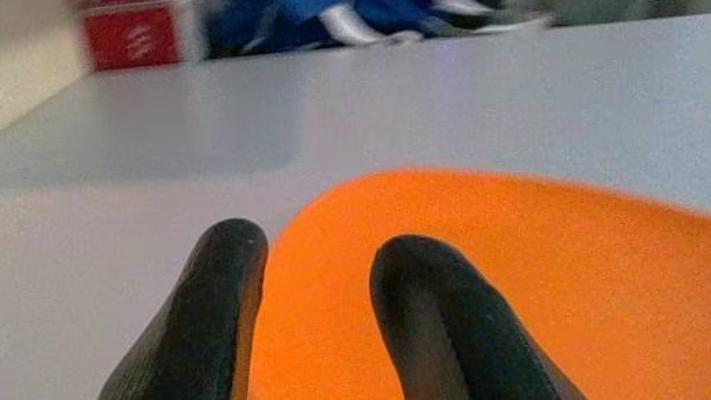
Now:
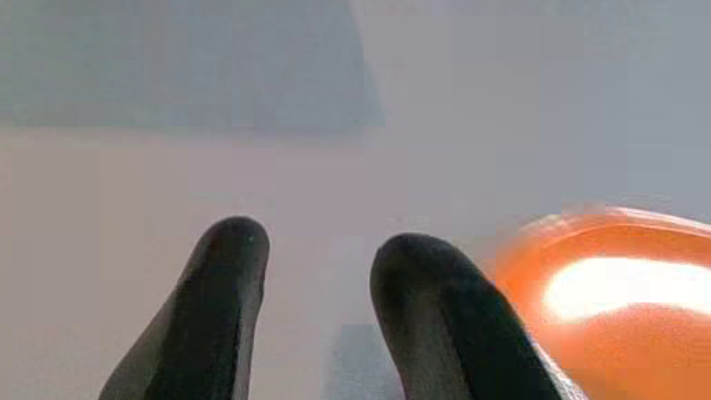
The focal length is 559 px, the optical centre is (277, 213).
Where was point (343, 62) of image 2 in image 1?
[286, 131]
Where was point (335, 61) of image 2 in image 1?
[281, 131]
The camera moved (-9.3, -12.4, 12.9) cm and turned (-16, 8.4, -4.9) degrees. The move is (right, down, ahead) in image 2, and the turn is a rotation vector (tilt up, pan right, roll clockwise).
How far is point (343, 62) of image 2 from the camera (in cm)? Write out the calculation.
In image 1: (286, 131)
Lens distortion: small
With the camera's turn undone = (286, 131) rotated by (16, -8.4, 4.9) degrees = (215, -44)
Parallax in x = 215 - 343 = -128 px
Pixels from centre = 215 - 277 = -62 px
Depth = (focal length × move right - pixels from centre × move ahead) / parallax = (559 × (-9.3) - (-62) × 12.9) / (-128) = (-5198.7 - (-799.8)) / (-128) = -4398.9 / (-128) = 34.4 cm
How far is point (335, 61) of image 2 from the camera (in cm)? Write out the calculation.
In image 1: (281, 131)
Lens distortion: small
With the camera's turn undone = (281, 131) rotated by (16, -8.4, 4.9) degrees = (210, -45)
Parallax in x = 210 - 335 = -125 px
Pixels from centre = 210 - 277 = -67 px
Depth = (focal length × move right - pixels from centre × move ahead) / parallax = (559 × (-9.3) - (-67) × 12.9) / (-125) = (-5198.7 - (-864.3)) / (-125) = -4334.4 / (-125) = 34.7 cm
